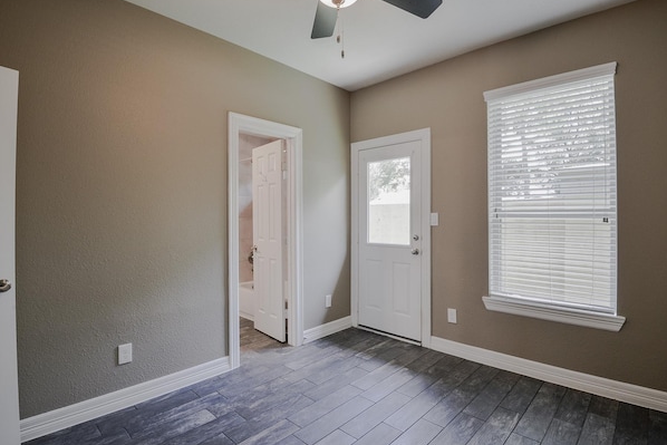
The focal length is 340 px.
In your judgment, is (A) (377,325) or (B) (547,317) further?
(A) (377,325)

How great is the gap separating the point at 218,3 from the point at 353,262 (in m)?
2.75

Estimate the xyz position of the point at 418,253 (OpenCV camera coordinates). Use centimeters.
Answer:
(85, 31, 338)

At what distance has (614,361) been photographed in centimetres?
237

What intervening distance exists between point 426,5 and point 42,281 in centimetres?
273

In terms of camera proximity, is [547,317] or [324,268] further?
[324,268]

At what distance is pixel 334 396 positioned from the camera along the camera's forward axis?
2442mm

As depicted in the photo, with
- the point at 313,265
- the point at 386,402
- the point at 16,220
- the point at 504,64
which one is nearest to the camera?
the point at 16,220

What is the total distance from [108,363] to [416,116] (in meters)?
3.27

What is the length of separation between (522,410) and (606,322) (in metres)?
0.88

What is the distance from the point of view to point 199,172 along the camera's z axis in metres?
2.71

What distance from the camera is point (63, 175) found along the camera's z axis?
2126 mm

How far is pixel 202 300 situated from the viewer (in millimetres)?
2739

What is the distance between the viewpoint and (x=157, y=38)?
8.18 ft

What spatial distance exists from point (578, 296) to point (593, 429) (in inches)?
34.9

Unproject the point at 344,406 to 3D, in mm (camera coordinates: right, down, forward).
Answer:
(74, 1250, 2310)

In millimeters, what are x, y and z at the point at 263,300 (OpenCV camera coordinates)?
(-774, 870, 3802)

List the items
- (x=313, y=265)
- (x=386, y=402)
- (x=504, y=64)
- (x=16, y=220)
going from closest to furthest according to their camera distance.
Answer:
(x=16, y=220)
(x=386, y=402)
(x=504, y=64)
(x=313, y=265)

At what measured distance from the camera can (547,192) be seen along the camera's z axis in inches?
103

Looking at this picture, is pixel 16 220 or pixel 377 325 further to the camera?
pixel 377 325

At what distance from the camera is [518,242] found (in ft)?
9.14

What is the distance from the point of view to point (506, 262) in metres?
2.85

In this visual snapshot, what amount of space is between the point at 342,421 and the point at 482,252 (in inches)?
70.6
